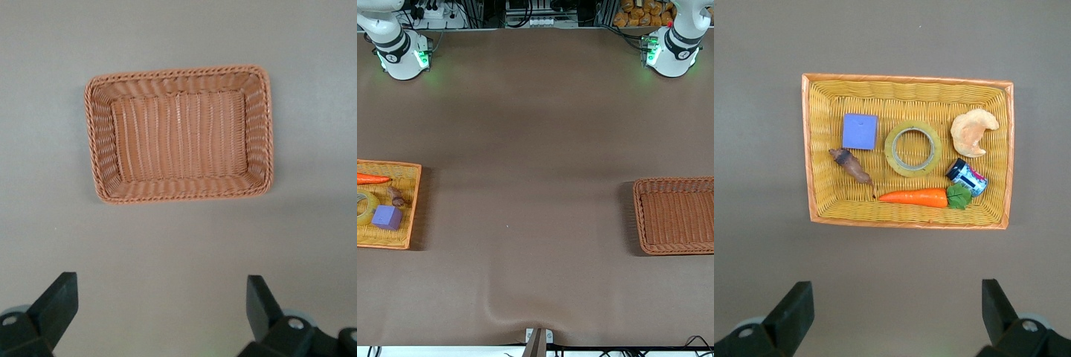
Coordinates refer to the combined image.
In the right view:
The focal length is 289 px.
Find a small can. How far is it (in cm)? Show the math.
Location: (967, 176)
Opposite edges: (951, 166), (983, 191)
Size in pixels = √((983 − 951)² + (191 − 166)²) = 41 px
Physical size ≈ 8.0 cm
Depth = focal length × physical size / size in pixels = 289 × 8.0 / 41 = 56.4 cm
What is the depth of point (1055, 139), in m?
0.610
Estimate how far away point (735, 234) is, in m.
0.629
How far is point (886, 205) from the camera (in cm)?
61.0
